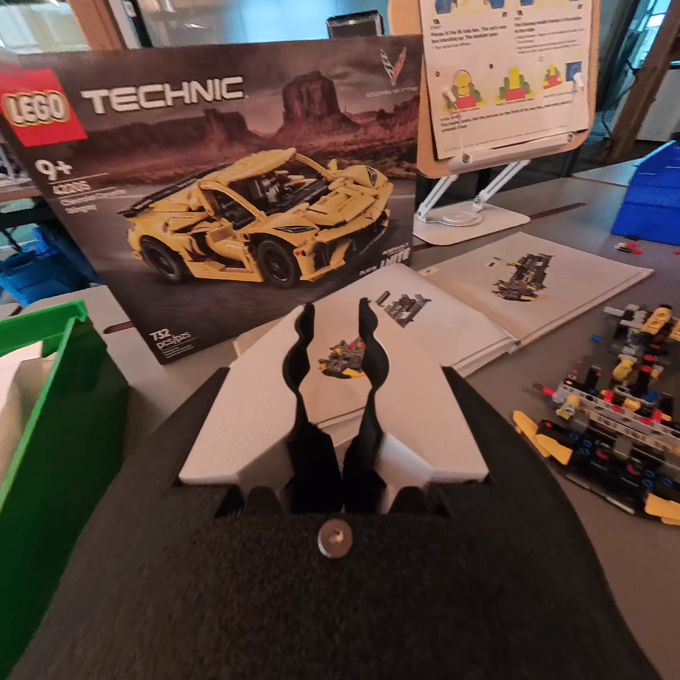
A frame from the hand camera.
> Tell me how far into the scene the spot at pixel (220,34) sits, measured from the camera. Use cm. Roughly is fine. Write numbers in words.
two hundred eighty-three centimetres
> How far does the open manual seen at (434,331) lie from the point of view of this shot? Use cm. Roughly is fine. Write numbers in words.
thirty-two centimetres
> Need depth of the spot at pixel (1,395) from the camera. Use cm. Roughly is fine. Write numbers in words.
eighteen centimetres
> From the viewpoint of this shot, is the spot at pixel (514,73) under 25 centimetres away? Answer yes or no.
no
